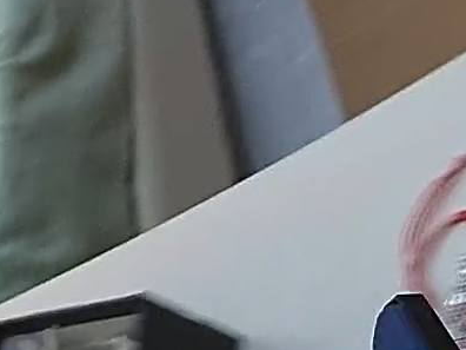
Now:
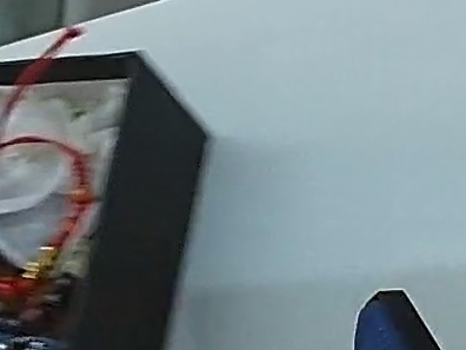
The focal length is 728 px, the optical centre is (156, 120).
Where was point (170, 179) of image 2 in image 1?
out of view
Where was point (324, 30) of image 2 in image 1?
[325, 217]
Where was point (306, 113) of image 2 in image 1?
[319, 304]
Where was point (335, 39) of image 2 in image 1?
[336, 225]
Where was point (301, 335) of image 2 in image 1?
out of view
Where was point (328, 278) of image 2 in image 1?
out of view
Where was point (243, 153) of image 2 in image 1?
out of view
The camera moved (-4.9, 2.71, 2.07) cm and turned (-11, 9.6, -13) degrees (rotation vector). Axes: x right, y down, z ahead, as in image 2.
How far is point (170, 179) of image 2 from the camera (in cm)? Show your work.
In image 1: out of view, so can't triangulate
Estimated depth ≈ 24.5 cm
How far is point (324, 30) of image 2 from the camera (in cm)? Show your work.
In image 1: (325, 217)
Lens distortion: small
With the camera's turn undone = (325, 217) rotated by (11, -9.6, 13) degrees = (190, 98)
Shift in x = 190 − 324 = -134 px
Pixels from centre = 190 − 156 = 34 px
Depth = (focal length × move right − pixels from centre × move ahead) ÷ shift = (728 × (-4.9) − 34 × 2.07) ÷ (-134) = (-3567.2 − 70.38) ÷ (-134) = -3637.58 ÷ (-134) = 27.1 cm
